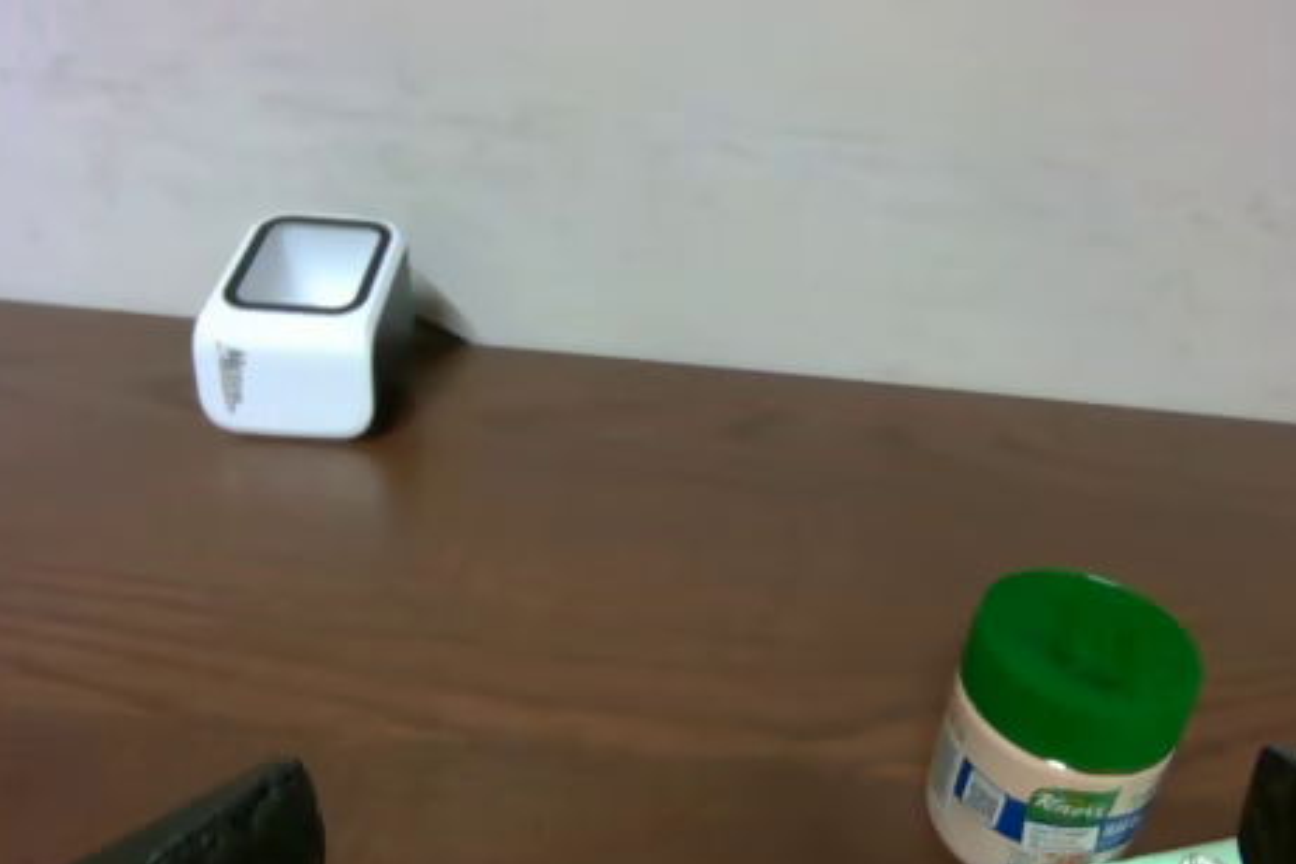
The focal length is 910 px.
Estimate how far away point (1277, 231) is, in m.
0.578
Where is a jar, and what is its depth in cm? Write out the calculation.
Pixel: (1084, 671)
Endpoints: (951, 698), (1163, 769)
Apparent size = √((1163 - 951)² + (769 - 698)²) = 224 px
Real size ≈ 6.1 cm
Distance = focal length · real size / apparent size = 910 · 6.1 / 224 = 24.8 cm
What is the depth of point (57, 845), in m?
0.266
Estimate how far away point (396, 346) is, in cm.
53.9
